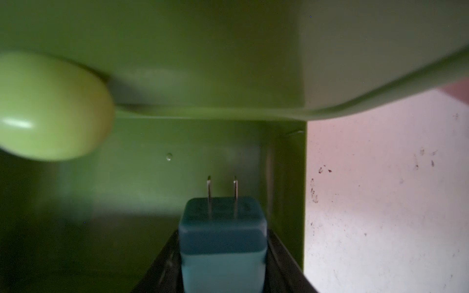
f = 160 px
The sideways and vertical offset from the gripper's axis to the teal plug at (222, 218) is 3mm to the left and 26mm up.
